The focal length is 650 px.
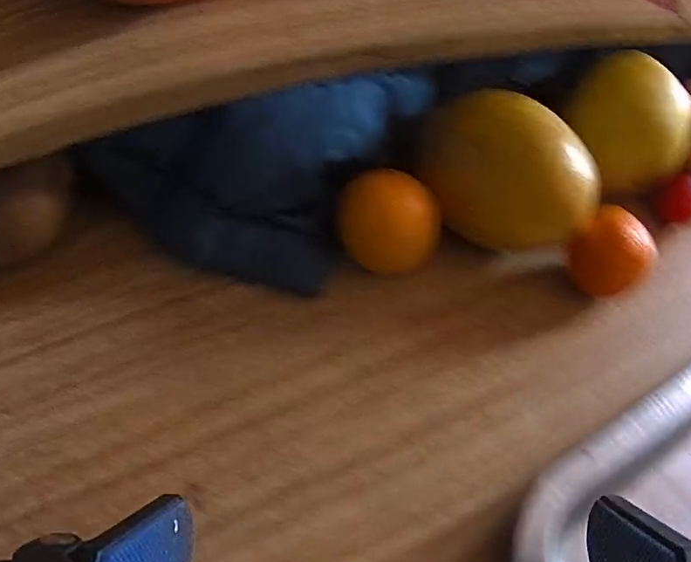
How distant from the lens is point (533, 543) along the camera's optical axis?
16.4cm

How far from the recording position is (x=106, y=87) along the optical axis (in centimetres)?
16.7

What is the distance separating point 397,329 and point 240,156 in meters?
0.075

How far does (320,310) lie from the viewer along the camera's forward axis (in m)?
0.212

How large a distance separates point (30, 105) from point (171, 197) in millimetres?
58

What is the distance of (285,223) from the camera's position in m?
0.209

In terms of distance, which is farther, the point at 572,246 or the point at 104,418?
the point at 572,246

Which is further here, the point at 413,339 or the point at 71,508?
the point at 413,339

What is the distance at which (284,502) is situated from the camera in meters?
0.176

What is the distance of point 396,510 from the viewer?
0.179 meters

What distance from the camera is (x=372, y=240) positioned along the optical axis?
0.676ft

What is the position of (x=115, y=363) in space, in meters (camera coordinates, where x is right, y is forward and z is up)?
(-0.072, 0.192, -0.024)

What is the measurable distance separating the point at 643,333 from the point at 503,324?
0.058 meters

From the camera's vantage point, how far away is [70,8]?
0.598ft

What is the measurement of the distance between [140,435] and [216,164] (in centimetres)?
8.5

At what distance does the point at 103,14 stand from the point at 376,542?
18.1cm

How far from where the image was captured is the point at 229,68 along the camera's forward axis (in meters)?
0.176

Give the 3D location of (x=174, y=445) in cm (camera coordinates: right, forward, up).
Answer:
(-5.1, 18.1, -4.7)

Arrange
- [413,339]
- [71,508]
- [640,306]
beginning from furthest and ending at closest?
[640,306]
[413,339]
[71,508]

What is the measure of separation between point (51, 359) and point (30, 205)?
0.160 ft

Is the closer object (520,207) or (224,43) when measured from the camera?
(224,43)

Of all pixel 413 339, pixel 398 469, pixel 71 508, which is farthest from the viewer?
pixel 413 339

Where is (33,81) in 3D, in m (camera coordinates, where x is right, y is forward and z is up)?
(-0.090, 0.165, 0.059)
